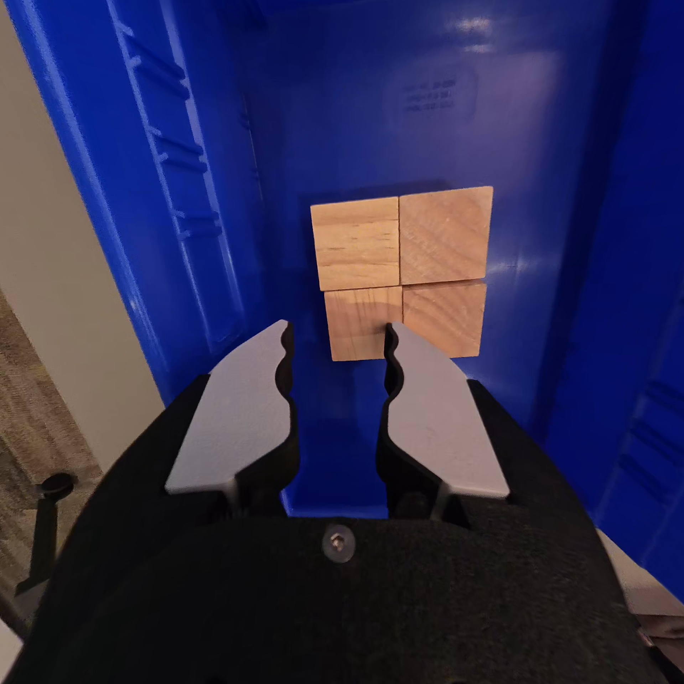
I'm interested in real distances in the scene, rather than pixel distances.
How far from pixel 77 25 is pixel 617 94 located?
20.7 cm

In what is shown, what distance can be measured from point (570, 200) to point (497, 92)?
66 mm

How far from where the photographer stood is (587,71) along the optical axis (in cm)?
13.2

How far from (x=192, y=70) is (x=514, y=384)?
0.772 feet

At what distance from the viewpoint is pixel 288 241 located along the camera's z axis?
169mm

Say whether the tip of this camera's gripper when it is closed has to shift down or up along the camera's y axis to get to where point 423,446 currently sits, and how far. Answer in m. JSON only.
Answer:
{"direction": "down", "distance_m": 0.034}

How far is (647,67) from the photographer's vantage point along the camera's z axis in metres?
0.125

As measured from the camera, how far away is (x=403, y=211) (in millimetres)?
124

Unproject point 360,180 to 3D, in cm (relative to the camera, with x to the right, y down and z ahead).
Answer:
(1.0, -8.7, 15.4)

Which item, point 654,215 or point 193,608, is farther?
point 654,215

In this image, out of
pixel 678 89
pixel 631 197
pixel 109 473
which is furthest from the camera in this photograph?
pixel 631 197

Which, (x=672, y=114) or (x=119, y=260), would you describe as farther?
(x=672, y=114)

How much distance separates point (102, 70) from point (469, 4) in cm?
15.0

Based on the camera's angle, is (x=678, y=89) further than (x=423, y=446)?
Yes

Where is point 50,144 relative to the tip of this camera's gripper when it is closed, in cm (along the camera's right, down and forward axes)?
(-16.1, -10.2, 1.5)

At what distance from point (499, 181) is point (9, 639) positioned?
3.528 m

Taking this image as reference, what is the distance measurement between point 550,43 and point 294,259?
0.155 meters

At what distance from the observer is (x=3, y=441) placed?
1288 millimetres

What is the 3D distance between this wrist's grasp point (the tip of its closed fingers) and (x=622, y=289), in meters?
0.144

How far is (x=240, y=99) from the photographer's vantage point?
0.460ft

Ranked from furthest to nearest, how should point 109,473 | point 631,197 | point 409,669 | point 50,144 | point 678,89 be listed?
point 50,144
point 631,197
point 678,89
point 109,473
point 409,669

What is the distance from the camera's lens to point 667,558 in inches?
5.43

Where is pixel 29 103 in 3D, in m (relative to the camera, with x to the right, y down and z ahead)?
(-0.166, -0.127, 0.152)

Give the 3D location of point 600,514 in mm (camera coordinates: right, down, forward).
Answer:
(155, 103, 172)

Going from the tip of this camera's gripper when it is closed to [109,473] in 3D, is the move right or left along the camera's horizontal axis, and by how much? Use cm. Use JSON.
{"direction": "left", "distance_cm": 5.0}

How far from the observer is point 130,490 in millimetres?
60

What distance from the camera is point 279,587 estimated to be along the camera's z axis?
44mm
